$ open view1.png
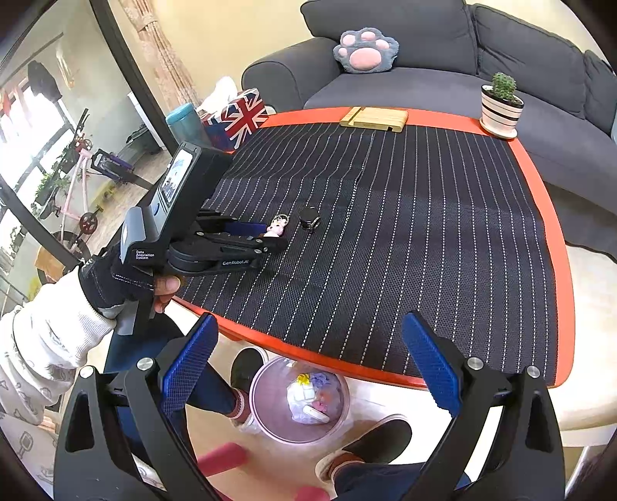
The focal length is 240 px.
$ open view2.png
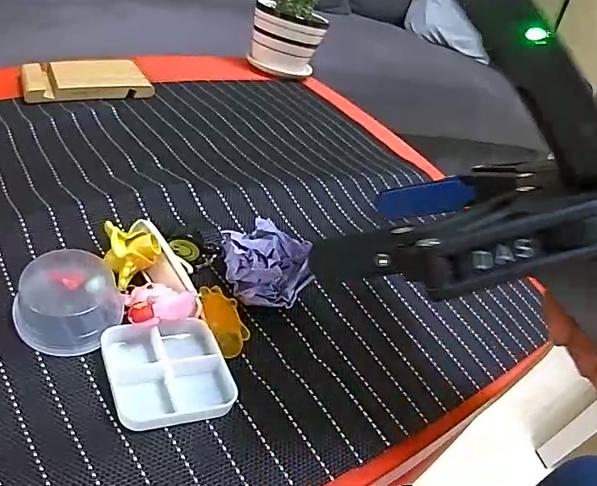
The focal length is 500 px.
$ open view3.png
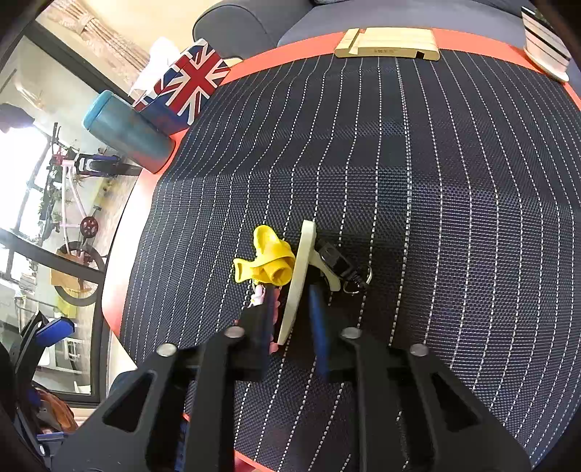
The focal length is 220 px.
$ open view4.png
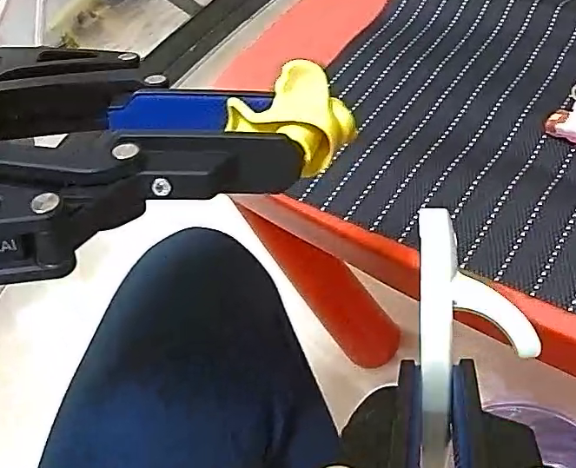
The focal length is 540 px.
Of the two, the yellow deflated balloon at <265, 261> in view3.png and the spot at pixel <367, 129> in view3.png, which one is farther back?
The spot at pixel <367, 129> in view3.png
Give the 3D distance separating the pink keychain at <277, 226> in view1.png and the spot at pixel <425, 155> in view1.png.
261 millimeters
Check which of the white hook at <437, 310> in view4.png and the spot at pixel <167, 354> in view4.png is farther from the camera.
The spot at pixel <167, 354> in view4.png
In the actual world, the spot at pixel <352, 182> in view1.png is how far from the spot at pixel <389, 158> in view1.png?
86 millimeters
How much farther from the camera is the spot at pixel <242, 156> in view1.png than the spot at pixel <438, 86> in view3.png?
325 millimeters
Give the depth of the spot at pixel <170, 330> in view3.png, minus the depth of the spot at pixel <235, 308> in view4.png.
-173 millimeters
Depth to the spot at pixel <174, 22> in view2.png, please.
866 millimeters
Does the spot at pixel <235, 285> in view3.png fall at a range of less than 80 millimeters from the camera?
No
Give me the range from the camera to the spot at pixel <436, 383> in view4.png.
109 millimeters
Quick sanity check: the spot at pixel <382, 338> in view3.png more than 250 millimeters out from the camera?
No
